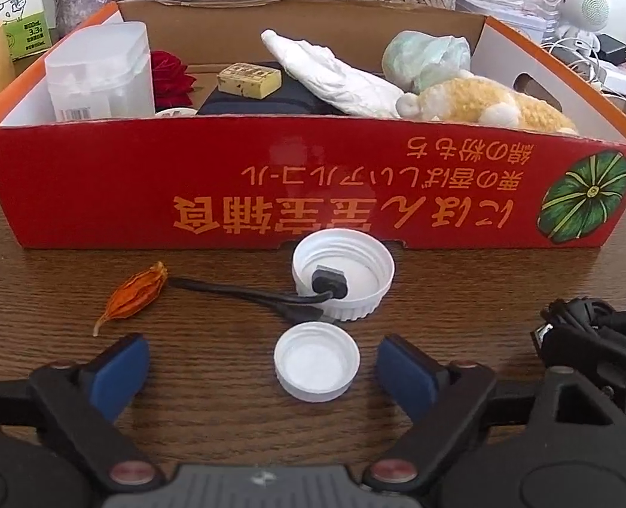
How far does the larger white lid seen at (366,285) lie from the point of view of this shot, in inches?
7.2 in
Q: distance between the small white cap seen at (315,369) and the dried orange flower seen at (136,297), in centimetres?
7.5 cm
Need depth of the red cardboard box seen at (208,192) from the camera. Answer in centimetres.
17.4 cm
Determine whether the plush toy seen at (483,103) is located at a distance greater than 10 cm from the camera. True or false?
true
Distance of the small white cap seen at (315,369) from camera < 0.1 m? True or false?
false
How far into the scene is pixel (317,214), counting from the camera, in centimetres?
18.9 cm
